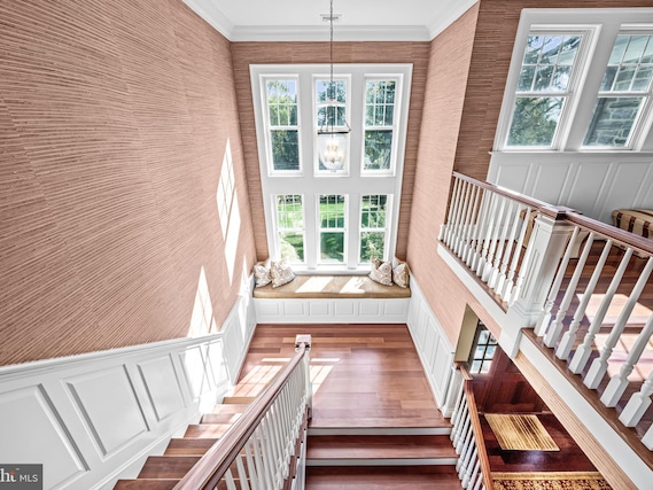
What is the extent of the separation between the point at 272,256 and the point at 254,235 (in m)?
0.50

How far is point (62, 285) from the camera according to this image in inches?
51.8

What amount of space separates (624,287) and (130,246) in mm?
3736

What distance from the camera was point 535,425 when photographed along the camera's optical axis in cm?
391

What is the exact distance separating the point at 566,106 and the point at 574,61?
1.31ft

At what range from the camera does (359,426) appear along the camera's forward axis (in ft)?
10.3

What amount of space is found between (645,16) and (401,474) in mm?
5012

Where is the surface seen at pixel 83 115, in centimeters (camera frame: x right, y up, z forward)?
(-126, 67, 145)

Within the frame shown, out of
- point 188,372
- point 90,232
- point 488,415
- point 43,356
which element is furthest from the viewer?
point 488,415

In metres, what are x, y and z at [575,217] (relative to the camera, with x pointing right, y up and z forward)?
(1.33, 0.15, 1.45)

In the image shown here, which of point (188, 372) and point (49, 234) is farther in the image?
point (188, 372)

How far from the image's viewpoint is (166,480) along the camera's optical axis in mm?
1453

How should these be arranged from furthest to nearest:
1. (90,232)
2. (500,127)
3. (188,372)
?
(500,127), (188,372), (90,232)

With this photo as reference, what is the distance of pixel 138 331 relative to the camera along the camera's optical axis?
1.83 metres

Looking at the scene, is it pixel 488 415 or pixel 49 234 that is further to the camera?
pixel 488 415

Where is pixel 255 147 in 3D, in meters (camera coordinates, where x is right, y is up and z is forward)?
(-1.08, 1.49, 4.23)

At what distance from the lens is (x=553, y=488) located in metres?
3.26

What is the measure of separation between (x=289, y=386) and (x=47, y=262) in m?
1.54

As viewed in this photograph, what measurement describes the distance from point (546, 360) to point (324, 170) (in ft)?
12.2

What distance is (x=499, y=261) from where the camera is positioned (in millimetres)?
2117

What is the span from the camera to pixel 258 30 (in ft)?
11.6

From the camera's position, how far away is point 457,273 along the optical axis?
9.05ft

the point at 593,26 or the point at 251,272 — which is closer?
the point at 593,26
